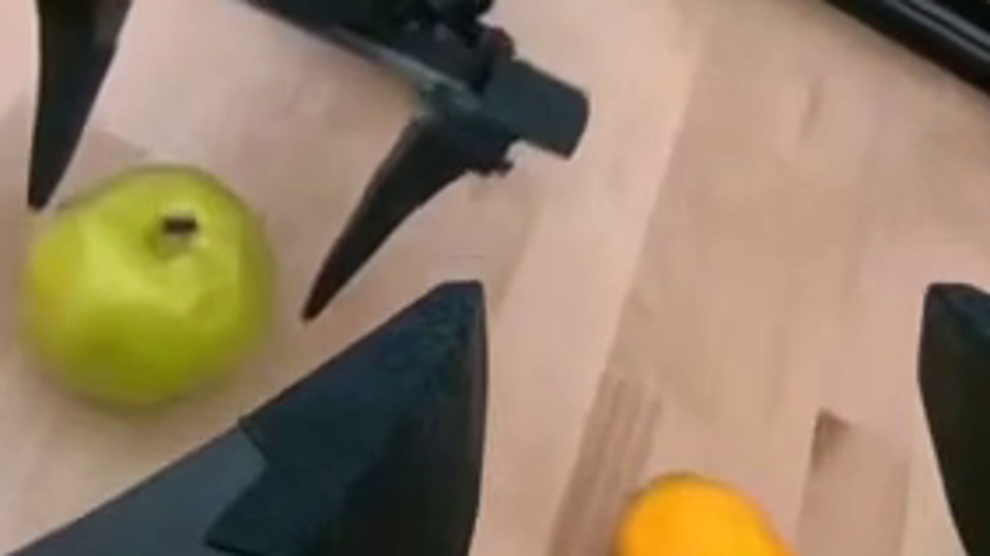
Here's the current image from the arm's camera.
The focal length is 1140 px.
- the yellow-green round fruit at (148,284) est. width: 7 centimeters
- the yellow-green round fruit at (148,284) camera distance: 32 centimeters
